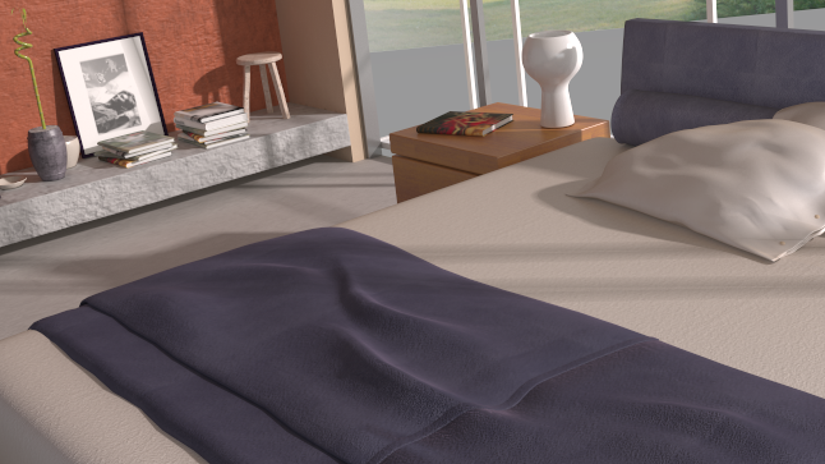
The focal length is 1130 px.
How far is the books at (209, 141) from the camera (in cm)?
577.6
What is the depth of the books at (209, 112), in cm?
574.5
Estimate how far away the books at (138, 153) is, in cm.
553.3
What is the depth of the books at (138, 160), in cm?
554.0
